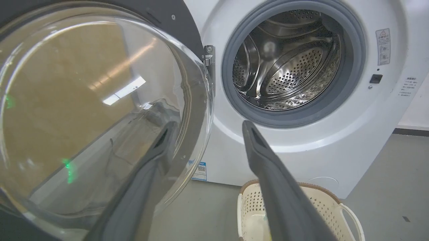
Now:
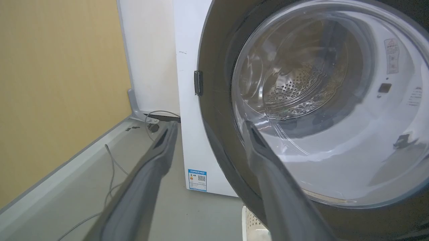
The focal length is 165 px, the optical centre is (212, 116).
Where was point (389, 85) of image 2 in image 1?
[380, 76]
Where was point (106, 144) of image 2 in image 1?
[110, 138]
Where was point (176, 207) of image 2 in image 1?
[178, 196]
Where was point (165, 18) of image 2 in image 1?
hidden
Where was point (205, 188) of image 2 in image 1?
[205, 178]
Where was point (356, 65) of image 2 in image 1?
[347, 56]
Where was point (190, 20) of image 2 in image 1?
hidden
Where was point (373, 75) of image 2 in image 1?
[364, 66]
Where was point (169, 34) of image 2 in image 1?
hidden
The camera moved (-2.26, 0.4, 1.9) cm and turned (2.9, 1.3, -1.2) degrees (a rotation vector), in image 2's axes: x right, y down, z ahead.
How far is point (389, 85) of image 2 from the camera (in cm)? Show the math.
In image 1: (380, 76)
Lens distortion: too large to triangulate
Depth ≈ 35.8 cm
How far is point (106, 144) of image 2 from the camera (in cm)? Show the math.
In image 1: (110, 138)
Lens distortion: small
Without the rotation = (110, 138) rotated by (-2.9, -1.3, 1.2) degrees = (103, 145)
Shift in x = 103 − 106 = -3 px, too small to triangulate
Depth ≈ 92.2 cm
